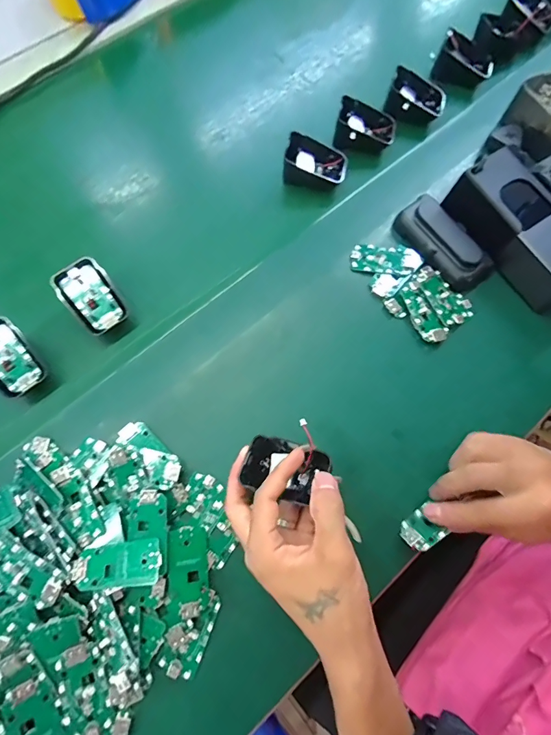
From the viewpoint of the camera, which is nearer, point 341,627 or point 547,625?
point 341,627

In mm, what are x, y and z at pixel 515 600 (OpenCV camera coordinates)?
(227, 220, 371)

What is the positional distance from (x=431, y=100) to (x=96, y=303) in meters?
0.461

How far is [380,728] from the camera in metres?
0.250

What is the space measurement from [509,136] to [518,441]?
0.347m

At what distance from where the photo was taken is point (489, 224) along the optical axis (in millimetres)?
390

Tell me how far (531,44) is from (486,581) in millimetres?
685

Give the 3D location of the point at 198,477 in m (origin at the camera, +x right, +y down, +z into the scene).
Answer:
(-0.068, 0.096, 0.343)

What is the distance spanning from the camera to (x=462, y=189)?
392 millimetres

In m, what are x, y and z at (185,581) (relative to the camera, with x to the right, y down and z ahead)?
(-0.071, 0.168, 0.308)

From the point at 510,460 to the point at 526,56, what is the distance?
58.2cm

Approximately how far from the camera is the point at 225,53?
2.376 ft

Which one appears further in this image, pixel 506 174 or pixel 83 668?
pixel 506 174

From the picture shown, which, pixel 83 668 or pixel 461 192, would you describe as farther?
pixel 461 192

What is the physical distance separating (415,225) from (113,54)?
0.551 m

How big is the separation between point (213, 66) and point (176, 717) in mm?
928

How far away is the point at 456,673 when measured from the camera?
0.351 meters

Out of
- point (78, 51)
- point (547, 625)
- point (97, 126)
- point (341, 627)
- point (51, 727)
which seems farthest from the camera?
point (97, 126)

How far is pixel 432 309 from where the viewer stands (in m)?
0.392

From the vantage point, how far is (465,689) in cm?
34.3

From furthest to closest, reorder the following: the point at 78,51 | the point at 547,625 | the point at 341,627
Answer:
1. the point at 78,51
2. the point at 547,625
3. the point at 341,627

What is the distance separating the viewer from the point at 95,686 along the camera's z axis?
286mm

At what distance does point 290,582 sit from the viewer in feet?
0.827
